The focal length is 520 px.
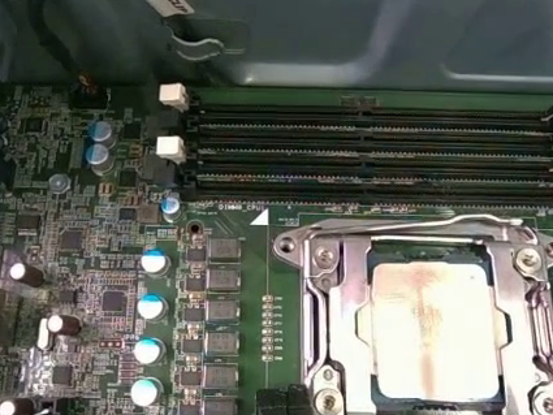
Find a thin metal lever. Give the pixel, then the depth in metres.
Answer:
(413, 224), 0.178 metres

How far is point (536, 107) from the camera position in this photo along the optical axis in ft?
0.657

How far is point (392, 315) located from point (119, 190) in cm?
10.3

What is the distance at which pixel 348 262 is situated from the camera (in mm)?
173

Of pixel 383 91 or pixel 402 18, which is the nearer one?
pixel 402 18

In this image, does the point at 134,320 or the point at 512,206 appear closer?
the point at 134,320

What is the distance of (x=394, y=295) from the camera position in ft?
0.557

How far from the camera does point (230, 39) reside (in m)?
0.178

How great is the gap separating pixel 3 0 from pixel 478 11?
14.3 centimetres

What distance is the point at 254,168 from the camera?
18.5 cm

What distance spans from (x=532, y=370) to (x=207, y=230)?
115 millimetres

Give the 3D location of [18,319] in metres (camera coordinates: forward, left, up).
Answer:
(0.167, 0.085, -0.037)

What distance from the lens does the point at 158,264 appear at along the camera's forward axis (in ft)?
0.549

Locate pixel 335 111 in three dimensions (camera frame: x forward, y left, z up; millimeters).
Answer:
(193, -22, 36)

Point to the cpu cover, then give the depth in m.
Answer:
[341,323], 0.168 m

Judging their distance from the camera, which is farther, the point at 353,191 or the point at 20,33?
the point at 353,191

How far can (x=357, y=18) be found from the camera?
0.552 feet

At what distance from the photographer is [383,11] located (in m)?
0.164
